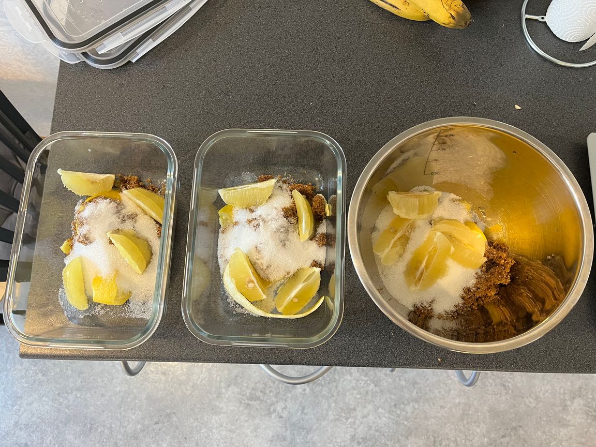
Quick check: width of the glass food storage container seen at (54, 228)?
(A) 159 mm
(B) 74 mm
(A)

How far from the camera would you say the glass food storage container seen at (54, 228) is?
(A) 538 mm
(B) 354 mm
(A)

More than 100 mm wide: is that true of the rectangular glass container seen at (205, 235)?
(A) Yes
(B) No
(A)

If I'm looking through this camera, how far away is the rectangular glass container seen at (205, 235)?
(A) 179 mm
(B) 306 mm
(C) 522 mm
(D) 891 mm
(C)

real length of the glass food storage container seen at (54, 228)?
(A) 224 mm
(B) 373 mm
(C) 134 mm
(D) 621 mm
(A)

